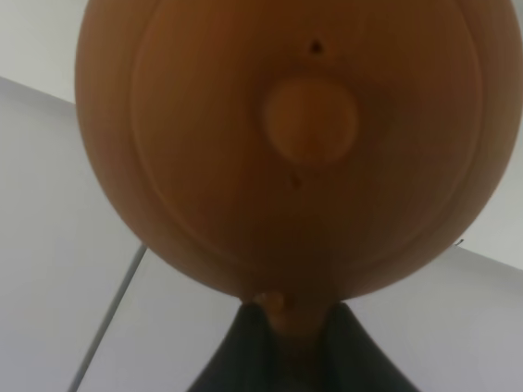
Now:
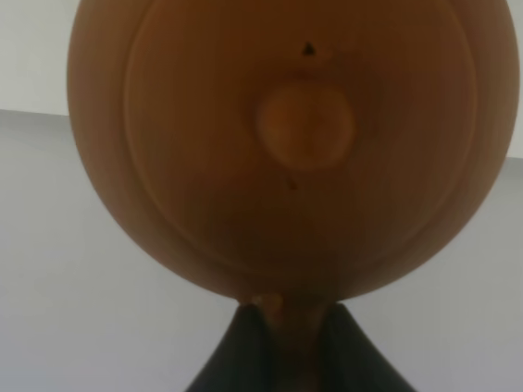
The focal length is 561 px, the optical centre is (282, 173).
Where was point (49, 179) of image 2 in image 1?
out of view
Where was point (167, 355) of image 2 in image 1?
out of view
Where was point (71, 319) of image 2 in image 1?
out of view
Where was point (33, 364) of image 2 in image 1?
out of view
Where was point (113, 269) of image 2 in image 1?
out of view
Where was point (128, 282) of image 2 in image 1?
out of view
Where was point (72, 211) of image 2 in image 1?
out of view
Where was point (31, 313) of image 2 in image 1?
out of view
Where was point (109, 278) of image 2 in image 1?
out of view
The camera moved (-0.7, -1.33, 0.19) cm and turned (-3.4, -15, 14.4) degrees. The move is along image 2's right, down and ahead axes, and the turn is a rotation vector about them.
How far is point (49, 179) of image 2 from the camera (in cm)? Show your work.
In image 1: out of view, so can't triangulate
Depth by eye ≈ 32.3 cm
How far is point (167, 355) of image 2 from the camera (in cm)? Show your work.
In image 1: out of view, so can't triangulate
Depth by eye ≈ 33.9 cm
